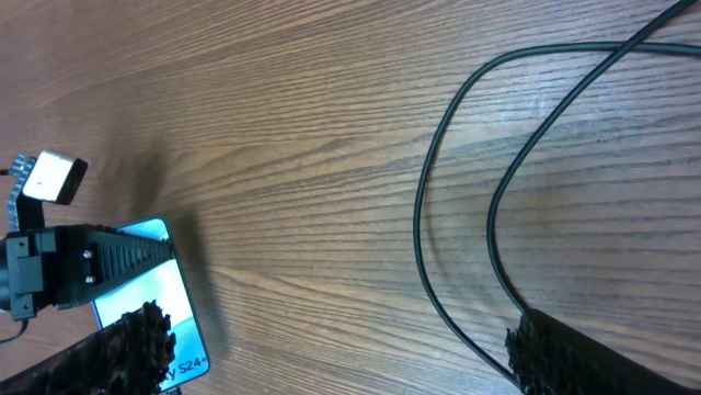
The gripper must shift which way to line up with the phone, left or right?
Left
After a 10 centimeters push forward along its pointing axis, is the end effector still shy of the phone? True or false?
True
